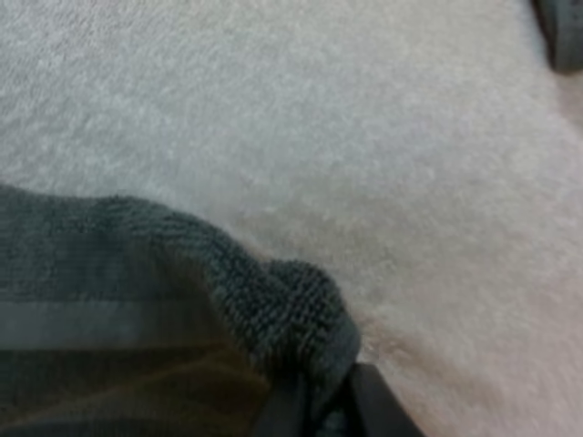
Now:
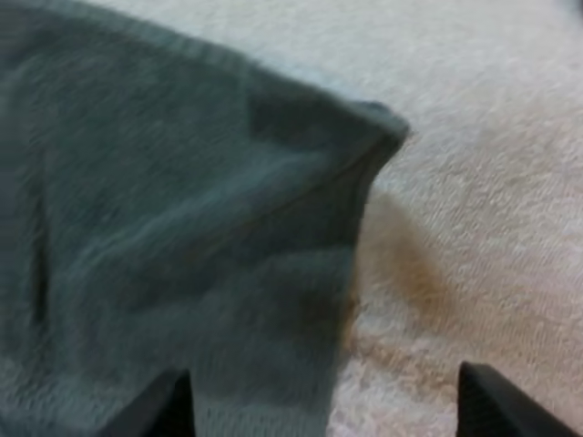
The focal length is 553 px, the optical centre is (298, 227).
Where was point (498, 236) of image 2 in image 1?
[458, 234]
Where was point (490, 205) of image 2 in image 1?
[455, 206]
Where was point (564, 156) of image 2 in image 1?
[519, 177]
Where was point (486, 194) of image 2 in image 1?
[453, 196]
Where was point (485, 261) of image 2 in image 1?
[444, 254]
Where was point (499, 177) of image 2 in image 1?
[465, 184]
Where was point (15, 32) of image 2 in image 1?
out of view
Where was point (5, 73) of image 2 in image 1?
out of view
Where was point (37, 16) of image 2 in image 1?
out of view
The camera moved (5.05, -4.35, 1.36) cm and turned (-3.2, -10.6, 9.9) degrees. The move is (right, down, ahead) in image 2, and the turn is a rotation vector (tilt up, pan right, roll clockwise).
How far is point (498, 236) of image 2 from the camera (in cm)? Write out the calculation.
Same point in image 1: (458, 234)
Lens distortion: small
With the camera's turn undone = (458, 234) rotated by (3.2, 10.6, -9.9) degrees = (573, 163)
Disparity in x = 573 − 498 = 75 px
Pixels from centre = 573 − 298 = 275 px
Depth = (focal length × move right − pixels from centre × move ahead) / disparity = (553 × 5.05 − 275 × 1.36) / 75 = (2792.65 − 374) / 75 = 2418.65 / 75 = 32.2 cm
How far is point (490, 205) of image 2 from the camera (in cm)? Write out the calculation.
Same point in image 1: (455, 206)
Lens distortion: small
With the camera's turn undone = (455, 206) rotated by (3.2, 10.6, -9.9) degrees = (564, 134)
Disparity in x = 564 − 490 = 74 px
Pixels from centre = 564 − 298 = 266 px
Depth = (focal length × move right − pixels from centre × move ahead) / disparity = (553 × 5.05 − 266 × 1.36) / 74 = (2792.65 − 361.76) / 74 = 2430.89 / 74 = 32.8 cm
